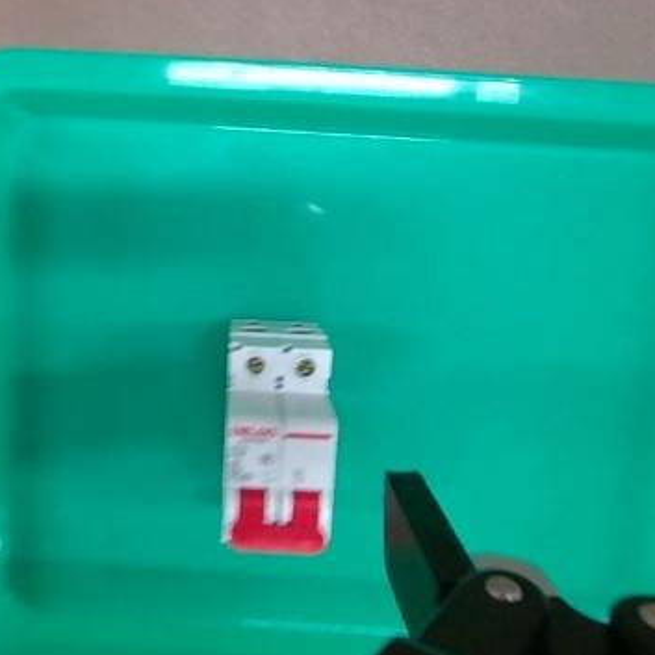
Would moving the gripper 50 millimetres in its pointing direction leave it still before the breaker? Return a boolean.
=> True
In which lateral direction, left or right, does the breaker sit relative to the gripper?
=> right
